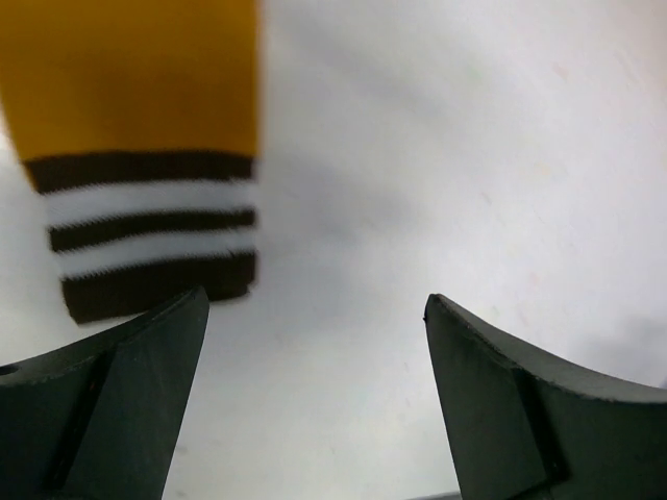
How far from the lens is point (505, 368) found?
8.1 cm

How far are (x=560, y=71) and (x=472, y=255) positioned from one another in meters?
0.114

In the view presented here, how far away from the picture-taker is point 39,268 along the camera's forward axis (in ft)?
0.489

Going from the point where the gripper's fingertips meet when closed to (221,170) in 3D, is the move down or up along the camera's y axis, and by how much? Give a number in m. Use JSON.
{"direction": "up", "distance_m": 0.050}

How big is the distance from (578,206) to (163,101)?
0.279m

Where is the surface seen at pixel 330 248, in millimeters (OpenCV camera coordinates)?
(-1, -2, 206)

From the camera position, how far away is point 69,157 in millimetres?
137

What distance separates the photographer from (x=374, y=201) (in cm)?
20.4

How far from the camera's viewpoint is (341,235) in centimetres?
20.5

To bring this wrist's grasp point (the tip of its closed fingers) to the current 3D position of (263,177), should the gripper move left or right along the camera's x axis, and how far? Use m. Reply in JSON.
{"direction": "left", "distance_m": 0.023}

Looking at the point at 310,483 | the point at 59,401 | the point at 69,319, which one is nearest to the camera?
the point at 59,401

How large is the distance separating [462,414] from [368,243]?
12.0 cm

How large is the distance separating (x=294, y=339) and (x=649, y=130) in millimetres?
284

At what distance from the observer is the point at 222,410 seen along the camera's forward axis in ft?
0.743

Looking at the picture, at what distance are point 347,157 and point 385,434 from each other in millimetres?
231

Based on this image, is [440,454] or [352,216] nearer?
[352,216]

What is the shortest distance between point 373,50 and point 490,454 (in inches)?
5.93

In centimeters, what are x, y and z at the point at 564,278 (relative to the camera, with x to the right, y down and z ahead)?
(18.8, 2.1, 32.8)

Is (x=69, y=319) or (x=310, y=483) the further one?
(x=310, y=483)

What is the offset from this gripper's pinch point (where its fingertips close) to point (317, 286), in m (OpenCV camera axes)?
(-0.002, 0.000, 0.065)

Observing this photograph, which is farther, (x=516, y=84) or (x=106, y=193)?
(x=516, y=84)

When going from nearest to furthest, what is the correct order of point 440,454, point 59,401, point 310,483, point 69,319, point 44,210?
1. point 59,401
2. point 44,210
3. point 69,319
4. point 310,483
5. point 440,454

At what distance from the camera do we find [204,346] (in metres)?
0.200

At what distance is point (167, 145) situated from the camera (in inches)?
5.86

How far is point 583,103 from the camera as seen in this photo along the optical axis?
0.240 m

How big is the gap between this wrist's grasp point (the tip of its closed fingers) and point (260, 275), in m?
0.054

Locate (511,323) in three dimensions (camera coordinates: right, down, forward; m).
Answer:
(0.143, 0.056, 0.323)
